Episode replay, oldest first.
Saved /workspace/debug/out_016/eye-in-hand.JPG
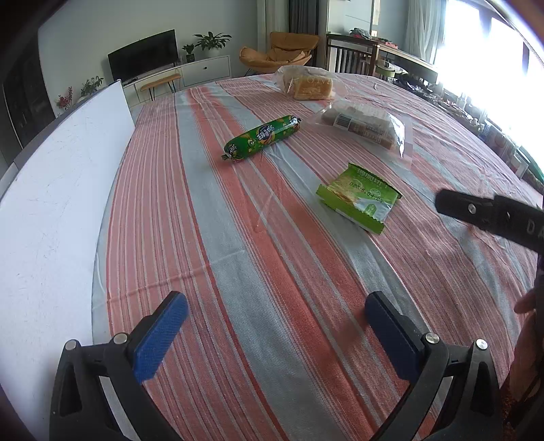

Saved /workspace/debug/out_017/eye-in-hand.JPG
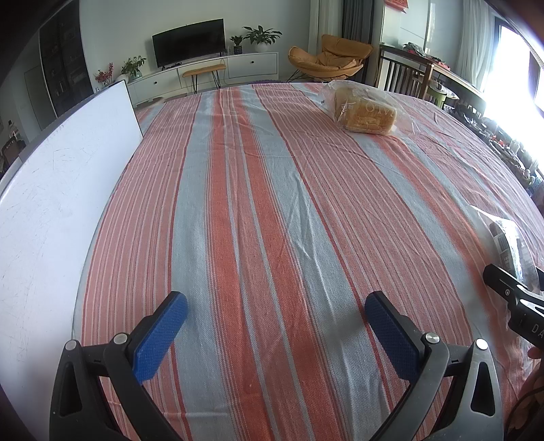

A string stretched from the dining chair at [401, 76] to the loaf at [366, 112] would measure 204.2 cm.
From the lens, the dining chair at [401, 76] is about 128.6 cm away.
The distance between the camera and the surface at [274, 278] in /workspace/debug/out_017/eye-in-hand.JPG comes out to 12.0 cm.
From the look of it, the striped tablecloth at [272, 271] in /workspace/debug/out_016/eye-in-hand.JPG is 12.3 cm from the camera.
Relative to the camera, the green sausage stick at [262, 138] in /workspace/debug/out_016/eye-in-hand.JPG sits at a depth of 18.3 cm.
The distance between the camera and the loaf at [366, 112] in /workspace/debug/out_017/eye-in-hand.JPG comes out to 20.5 cm.
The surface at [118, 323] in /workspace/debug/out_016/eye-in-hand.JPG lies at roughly 9.7 cm from the camera.
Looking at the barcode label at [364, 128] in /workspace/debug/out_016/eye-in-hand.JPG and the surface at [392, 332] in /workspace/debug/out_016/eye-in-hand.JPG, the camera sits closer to the surface at [392, 332] in /workspace/debug/out_016/eye-in-hand.JPG.
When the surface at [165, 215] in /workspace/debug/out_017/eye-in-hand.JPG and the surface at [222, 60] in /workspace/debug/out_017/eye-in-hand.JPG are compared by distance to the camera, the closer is the surface at [165, 215] in /workspace/debug/out_017/eye-in-hand.JPG.
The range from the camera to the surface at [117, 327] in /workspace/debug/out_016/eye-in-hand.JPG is 9.6 cm.
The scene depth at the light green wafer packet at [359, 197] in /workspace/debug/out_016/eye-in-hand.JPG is 14.6 cm.
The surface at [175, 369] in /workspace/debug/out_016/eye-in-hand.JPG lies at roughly 8.6 cm from the camera.
